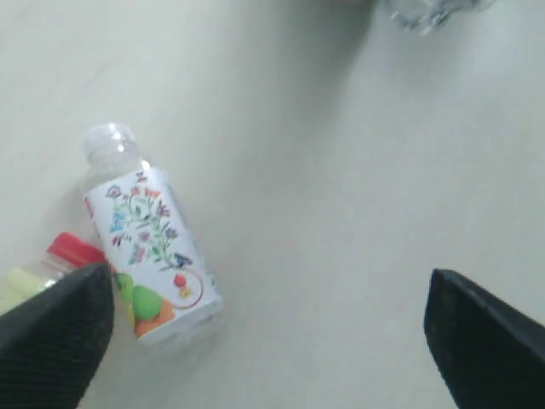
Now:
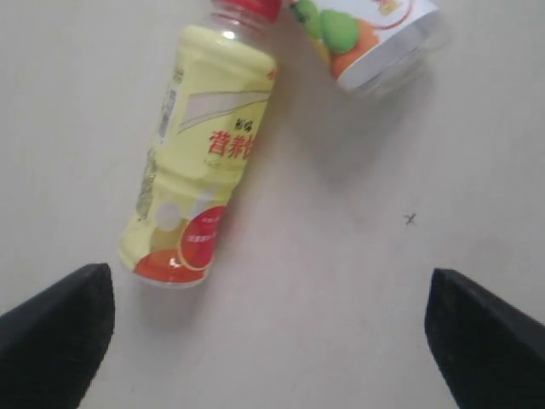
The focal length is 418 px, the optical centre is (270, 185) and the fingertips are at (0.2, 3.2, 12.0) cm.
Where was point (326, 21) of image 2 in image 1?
[138, 294]
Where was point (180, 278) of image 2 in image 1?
out of view
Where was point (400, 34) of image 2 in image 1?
[192, 314]
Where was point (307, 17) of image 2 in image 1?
[124, 285]
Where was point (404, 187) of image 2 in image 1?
out of view
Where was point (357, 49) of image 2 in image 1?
[157, 320]
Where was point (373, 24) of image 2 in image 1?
[173, 303]
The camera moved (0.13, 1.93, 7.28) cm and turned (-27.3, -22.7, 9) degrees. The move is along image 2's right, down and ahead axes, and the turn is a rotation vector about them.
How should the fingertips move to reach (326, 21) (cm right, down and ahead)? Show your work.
Match in image 1: (138, 294)
Lens distortion: small
Without the rotation = (138, 294) rotated by (27.3, 22.7, -9) degrees = (313, 94)
Disparity in y = 94 - 21 = 73 px
Pixels from centre = 94 - 185 = -91 px
Depth = (focal length · move down - pixels from centre · move ahead) / disparity = (418 · 1.93 - (-91) · 7.28) / 73 = (806.74 - (-662.48)) / 73 = 1469.22 / 73 = 20.1 cm
Right of the camera = (x - centre x) · depth / focal length = (326 - 270) · 20.1 / 418 = 2.7 cm
Down from the camera = (y - centre y) · depth / focal length = (21 - 185) · 20.1 / 418 = -7.9 cm
From the fingertips = (right, down, depth) - fingertips = (2.7, -7.9, 20.1) - (0.2, 3.2, 12.0) = (2.5, -11.1, 8.1) cm
Between the fingers? no
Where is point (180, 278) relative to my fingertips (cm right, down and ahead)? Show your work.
Match in image 1: out of view, so can't triangulate
Estimated depth ≈ 26.8 cm
Right of the camera = (x - centre x) · depth / focal length = (180 - 270) · 26.8 / 418 = -5.8 cm
Down from the camera = (y - centre y) · depth / focal length = (278 - 185) · 26.8 / 418 = 6.0 cm
From the fingertips = (right, down, depth) - fingertips = (-5.8, 6.0, 26.8) - (0.2, 3.2, 12.0) = (-6.0, 2.8, 14.8) cm
Between the fingers? no
